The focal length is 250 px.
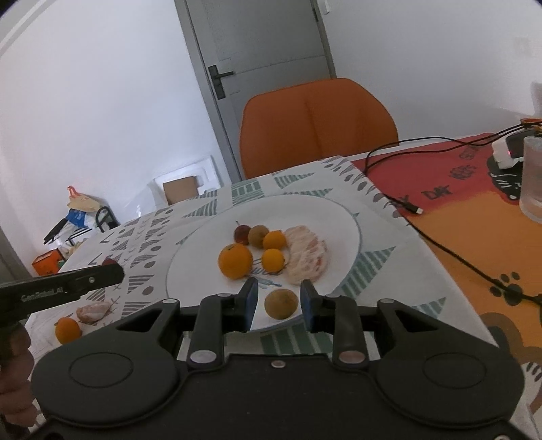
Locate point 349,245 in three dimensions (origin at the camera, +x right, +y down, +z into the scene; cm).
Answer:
(6.6, 2.0, 23.2)

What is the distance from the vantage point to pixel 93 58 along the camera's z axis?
3.706 ft

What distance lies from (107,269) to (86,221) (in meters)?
1.823

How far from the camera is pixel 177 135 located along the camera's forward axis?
1553mm

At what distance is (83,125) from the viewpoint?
4.453ft

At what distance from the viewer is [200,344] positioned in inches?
2.43

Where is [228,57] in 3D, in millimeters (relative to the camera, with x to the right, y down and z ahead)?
(-319, -1070, 1342)

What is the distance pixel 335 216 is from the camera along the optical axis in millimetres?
277

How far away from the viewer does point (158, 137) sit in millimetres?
1534

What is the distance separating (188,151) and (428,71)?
4.934 ft

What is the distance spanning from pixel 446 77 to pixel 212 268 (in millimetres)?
902

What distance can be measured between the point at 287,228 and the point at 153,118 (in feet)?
5.275

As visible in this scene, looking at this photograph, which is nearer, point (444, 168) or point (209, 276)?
point (209, 276)

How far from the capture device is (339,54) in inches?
51.13

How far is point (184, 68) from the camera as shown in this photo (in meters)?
1.334

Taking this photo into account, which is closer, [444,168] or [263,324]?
[263,324]

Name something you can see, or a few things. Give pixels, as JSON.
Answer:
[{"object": "black cable", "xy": [447, 250]}, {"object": "brown round fruit", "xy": [281, 304]}]
